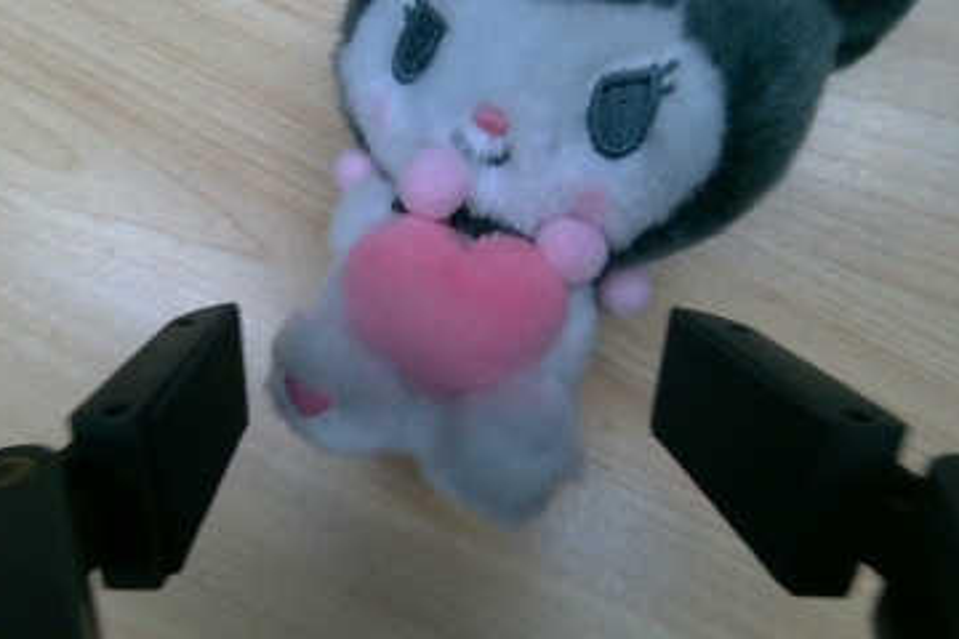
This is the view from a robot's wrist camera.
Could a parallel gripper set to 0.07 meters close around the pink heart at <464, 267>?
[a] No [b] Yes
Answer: b
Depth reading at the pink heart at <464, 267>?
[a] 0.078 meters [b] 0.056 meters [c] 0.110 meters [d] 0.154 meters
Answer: a
